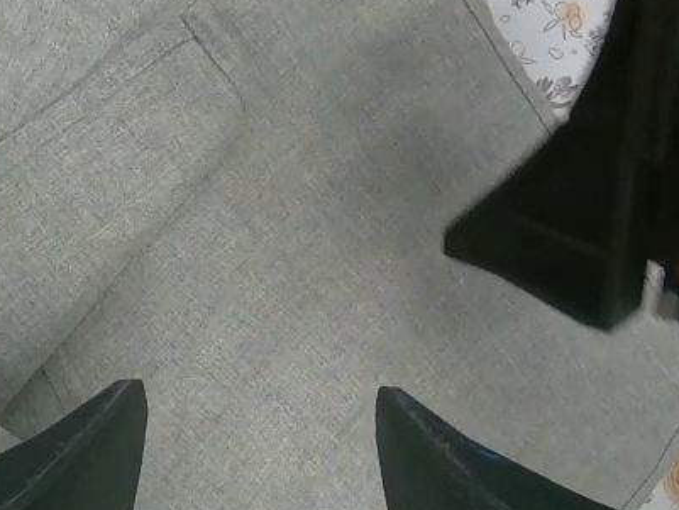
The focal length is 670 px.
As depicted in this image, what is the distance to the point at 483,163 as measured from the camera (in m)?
0.34

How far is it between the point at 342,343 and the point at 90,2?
0.17 m

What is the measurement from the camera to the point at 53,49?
25.2cm

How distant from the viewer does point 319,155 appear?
29.7 cm

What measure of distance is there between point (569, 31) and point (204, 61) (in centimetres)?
19.7

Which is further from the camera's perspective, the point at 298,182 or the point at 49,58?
the point at 298,182

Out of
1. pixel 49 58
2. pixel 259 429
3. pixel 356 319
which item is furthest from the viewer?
pixel 356 319

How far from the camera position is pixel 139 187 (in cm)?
26.1

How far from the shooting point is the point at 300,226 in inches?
11.45

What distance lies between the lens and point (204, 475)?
0.862ft

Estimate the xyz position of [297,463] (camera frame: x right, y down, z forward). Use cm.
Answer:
(-1.8, 9.0, 28.1)

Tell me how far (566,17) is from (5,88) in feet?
0.90

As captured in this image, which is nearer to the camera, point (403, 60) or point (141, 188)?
point (141, 188)

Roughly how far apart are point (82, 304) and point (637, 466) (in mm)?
302

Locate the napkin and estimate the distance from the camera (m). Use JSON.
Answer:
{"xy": [312, 246], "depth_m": 0.292}

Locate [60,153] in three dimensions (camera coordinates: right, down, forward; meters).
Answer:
(-0.107, -0.039, 0.249)

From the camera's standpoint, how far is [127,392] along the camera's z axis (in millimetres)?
129

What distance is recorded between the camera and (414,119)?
320mm
